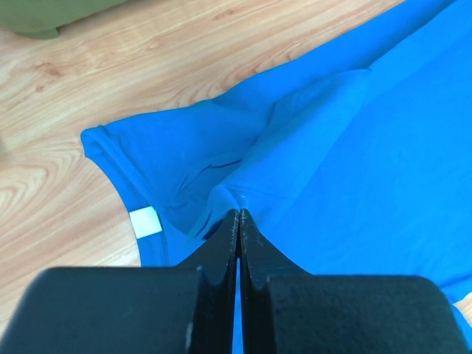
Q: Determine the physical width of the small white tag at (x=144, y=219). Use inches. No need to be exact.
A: 1 inch
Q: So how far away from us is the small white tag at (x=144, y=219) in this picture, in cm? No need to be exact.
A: 27 centimetres
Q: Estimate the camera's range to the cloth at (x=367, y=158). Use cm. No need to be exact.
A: 31 centimetres
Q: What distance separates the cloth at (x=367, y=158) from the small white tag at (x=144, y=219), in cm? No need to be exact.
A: 24 centimetres
